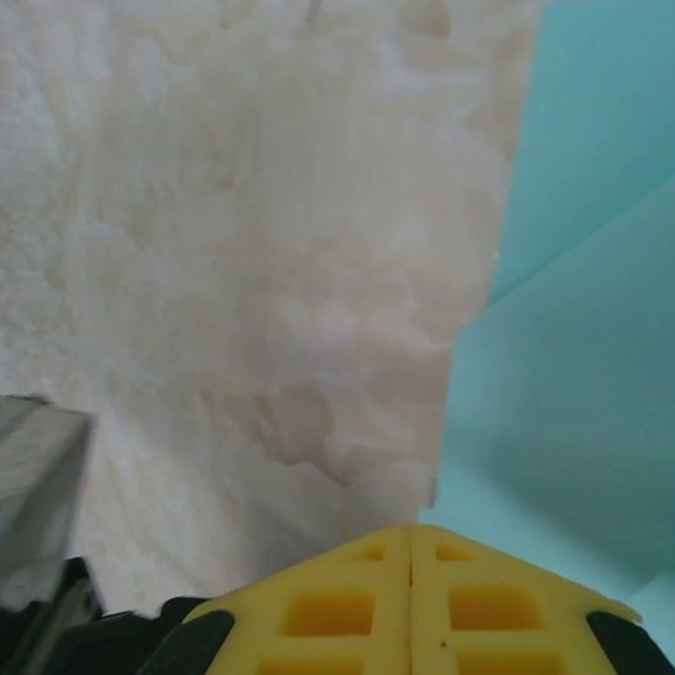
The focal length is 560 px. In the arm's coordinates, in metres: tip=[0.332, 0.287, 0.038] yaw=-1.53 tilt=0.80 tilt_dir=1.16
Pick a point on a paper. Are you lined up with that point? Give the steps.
Paper: at (637, 393)
Spot straight below the gripper: (505, 503)
Offset right in the image: about 0.025 m
Offset up in the image: about 0.027 m
Image right, in the arm's axes = (cos(yaw), sin(yaw)) = (cos(-1.53), sin(-1.53)) = (0.041, -0.999)
Image up, in the arm's axes = (-sin(yaw), cos(yaw)) = (0.999, 0.041)
Move = offset right * image right + offset up * image up = 0.025 * (0.041, -0.999) + 0.027 * (0.999, 0.041) = (0.028, -0.024) m
Goal = tip + move = (0.332, 0.287) + (0.028, -0.024) = (0.360, 0.263) m
Length of the move = sqrt(0.028^2 + (-0.024)^2) = 0.037 m
Lined up (within 0.02 m)? 0.037 >= 0.02, so no
